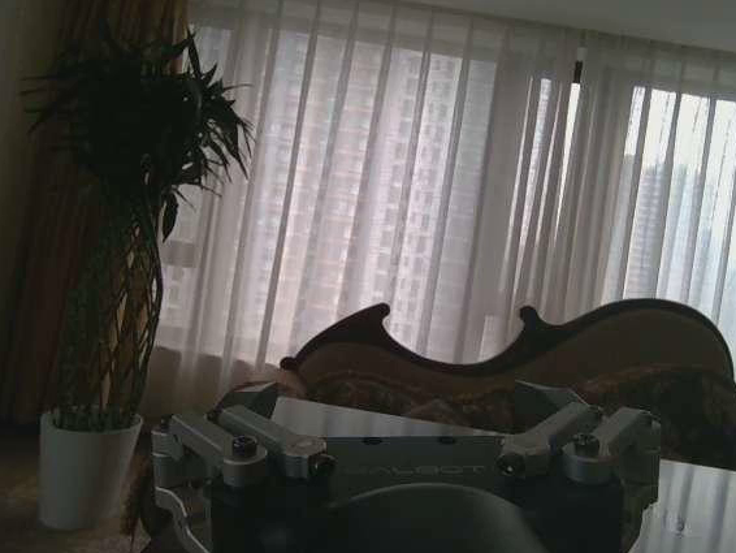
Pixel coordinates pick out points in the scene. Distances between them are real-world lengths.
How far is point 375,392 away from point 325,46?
1.755 meters

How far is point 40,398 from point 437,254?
197.9 cm

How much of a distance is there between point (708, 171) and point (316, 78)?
2.009 m

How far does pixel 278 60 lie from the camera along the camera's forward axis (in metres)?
2.539

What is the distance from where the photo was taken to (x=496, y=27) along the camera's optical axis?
2.519 metres

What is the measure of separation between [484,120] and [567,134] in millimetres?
429

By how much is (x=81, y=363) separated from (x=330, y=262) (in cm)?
115.5

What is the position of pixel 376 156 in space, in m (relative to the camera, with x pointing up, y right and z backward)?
(0.589, 0.042, -2.519)

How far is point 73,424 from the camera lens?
177.9cm

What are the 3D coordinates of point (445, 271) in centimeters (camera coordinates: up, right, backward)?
(2.6, 37.9, -251.5)

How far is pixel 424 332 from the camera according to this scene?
8.253 ft

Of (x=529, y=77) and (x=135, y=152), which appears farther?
(x=529, y=77)

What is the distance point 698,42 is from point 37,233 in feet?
10.345

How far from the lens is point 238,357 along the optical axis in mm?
2522

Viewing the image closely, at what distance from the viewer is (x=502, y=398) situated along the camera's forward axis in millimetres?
1722

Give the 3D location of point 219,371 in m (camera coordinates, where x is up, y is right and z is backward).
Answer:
(-0.470, -0.737, -2.542)

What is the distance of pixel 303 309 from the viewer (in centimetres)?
251.8

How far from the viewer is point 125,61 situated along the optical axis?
1.681 meters

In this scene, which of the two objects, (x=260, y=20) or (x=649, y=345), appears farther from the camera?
(x=260, y=20)

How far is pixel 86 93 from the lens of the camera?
169.4cm

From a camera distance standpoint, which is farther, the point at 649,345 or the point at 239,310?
the point at 239,310
